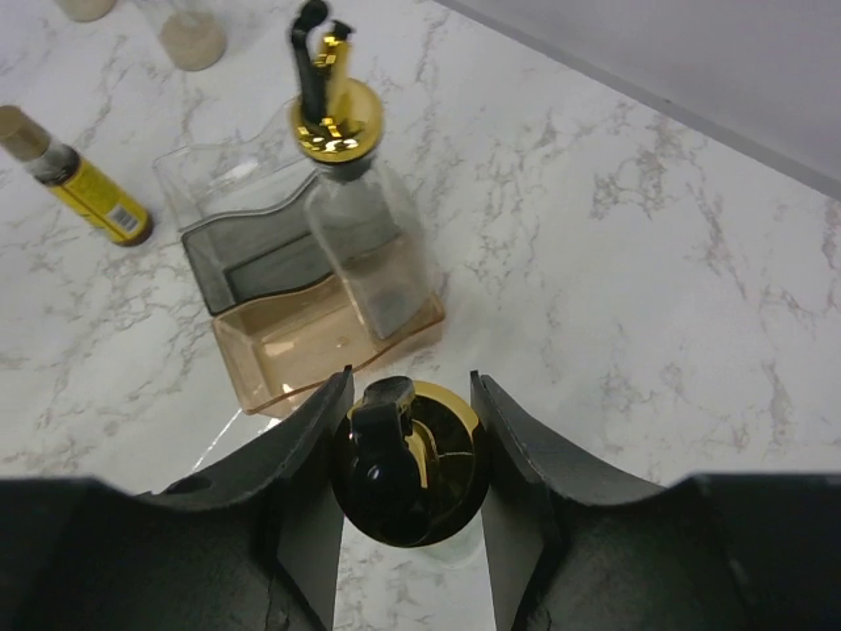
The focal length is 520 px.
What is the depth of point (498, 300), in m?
0.444
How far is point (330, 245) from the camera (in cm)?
25.5
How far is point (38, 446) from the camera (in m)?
0.428
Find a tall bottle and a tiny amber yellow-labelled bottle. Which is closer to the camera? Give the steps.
Tall bottle: pixel (360, 209), depth ≈ 22.9 cm
Tiny amber yellow-labelled bottle: pixel (54, 163), depth ≈ 37.6 cm
Compare the depths: 22.9 < 37.6
Answer: tall bottle
